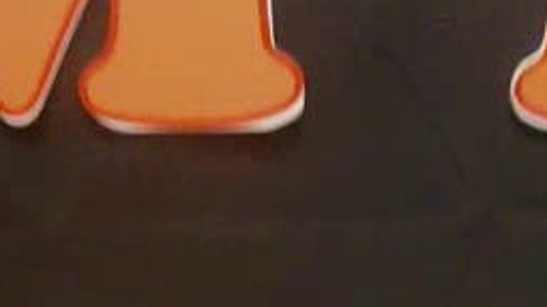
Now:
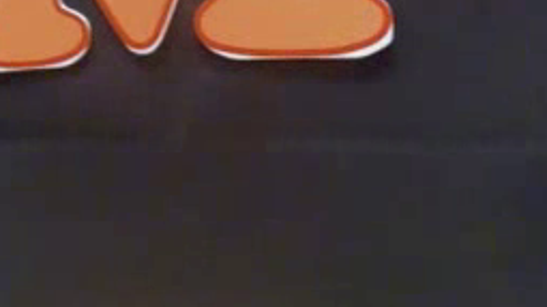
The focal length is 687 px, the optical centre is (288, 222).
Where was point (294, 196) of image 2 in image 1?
[187, 279]
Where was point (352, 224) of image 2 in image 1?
out of view
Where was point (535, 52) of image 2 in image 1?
[450, 117]
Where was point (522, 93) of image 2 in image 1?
[435, 162]
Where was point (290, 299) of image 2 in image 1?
out of view
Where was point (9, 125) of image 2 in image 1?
out of view
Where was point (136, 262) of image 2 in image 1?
out of view
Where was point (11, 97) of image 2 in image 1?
out of view
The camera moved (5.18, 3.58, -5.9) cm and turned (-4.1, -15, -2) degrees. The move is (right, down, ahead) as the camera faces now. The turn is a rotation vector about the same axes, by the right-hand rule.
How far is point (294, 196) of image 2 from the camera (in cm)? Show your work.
Match in image 1: (187, 279)
Lens distortion: too large to triangulate
Depth by eye ≈ 56.4 cm
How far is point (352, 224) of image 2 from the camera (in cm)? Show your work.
Match in image 1: out of view, so can't triangulate
Depth by eye ≈ 56.9 cm
